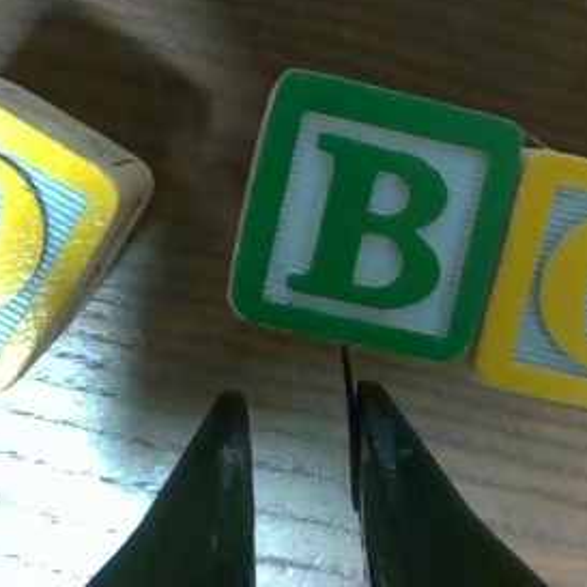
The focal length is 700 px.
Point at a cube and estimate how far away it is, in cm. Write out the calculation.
Pixel: (385, 166)
Opposite edges: (249, 189), (500, 248)
Size in the image = sqrt((500 - 249)^2 + (248 - 189)^2) = 258 px
True size: about 3.1 cm
Distance from the camera = focal length * true size / size in the image = 700 * 3.1 / 258 = 8.4 cm
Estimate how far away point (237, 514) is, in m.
0.07
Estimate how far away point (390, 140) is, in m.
0.08
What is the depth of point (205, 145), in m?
0.11
